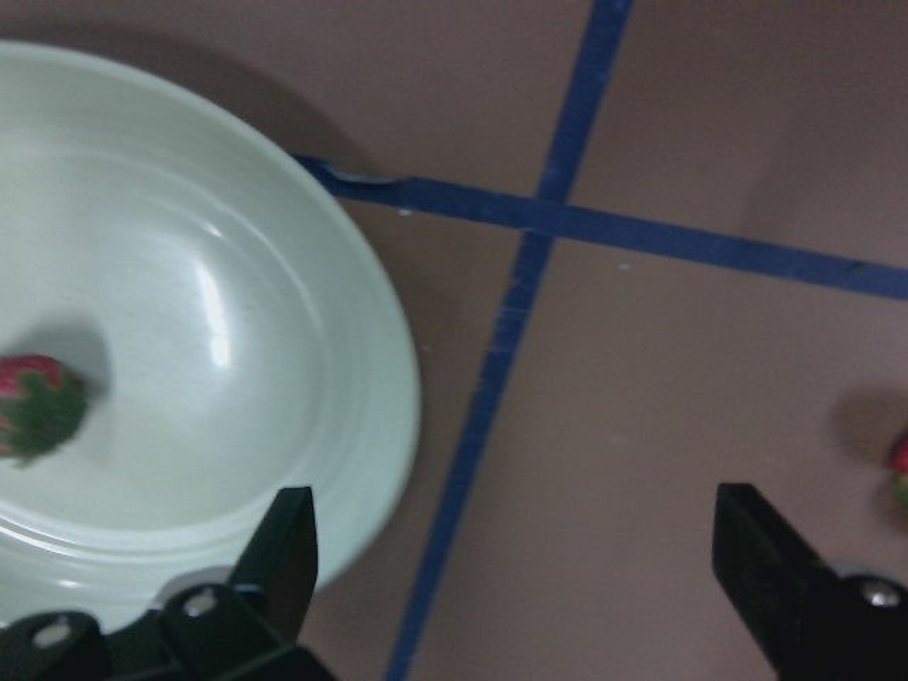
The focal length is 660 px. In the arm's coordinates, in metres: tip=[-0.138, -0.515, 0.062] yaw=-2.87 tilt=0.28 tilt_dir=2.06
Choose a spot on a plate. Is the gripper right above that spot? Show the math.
Plate: pixel (178, 261)
Going straight down, the gripper lands at: (492, 368)
Gap right in the picture ~ -0.089 m
Gap up in the picture ~ 0.043 m
Picture right, in the arm's axes = (cos(yaw), sin(yaw)) = (cos(-2.87), sin(-2.87)) = (-0.963, -0.268)
Picture up, in the arm's axes = (-sin(yaw), cos(yaw)) = (0.268, -0.963)
Move = gap right * picture right + gap up * picture up = -0.089 * (-0.963, -0.268) + 0.043 * (0.268, -0.963) = (0.097, -0.018) m
Target = tip + move = (-0.138, -0.515) + (0.097, -0.018) = (-0.041, -0.533) m
Distance to move = sqrt(0.097**2 + (-0.018)**2) = 0.099 m
Lined up (within 0.02 m)? 0.099 >= 0.02, so no
